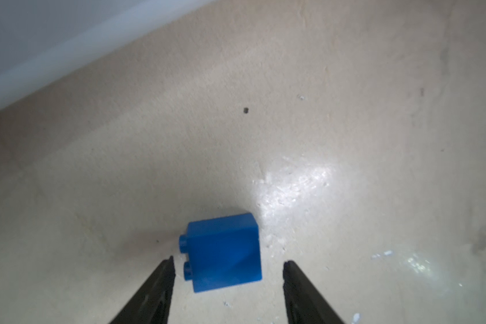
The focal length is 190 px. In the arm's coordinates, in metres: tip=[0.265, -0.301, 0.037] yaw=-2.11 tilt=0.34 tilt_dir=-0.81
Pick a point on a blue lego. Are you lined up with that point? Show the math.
Blue lego: at (221, 245)
Where the gripper would land: (226, 262)
Gap right in the image ~ -0.003 m
Gap up in the image ~ 0.010 m
Image right, in the arm's axes = (cos(yaw), sin(yaw)) = (cos(-2.11), sin(-2.11)) = (-0.513, -0.858)
Image up, in the arm's axes = (-sin(yaw), cos(yaw)) = (0.858, -0.513)
Move = gap right * image right + gap up * image up = -0.003 * (-0.513, -0.858) + 0.010 * (0.858, -0.513) = (0.010, -0.003) m
Goal = tip + move = (0.265, -0.301) + (0.010, -0.003) = (0.275, -0.304) m
Distance to move = sqrt(0.010**2 + (-0.003)**2) = 0.010 m
Lined up (within 0.02 m)? 0.010 < 0.02, so yes
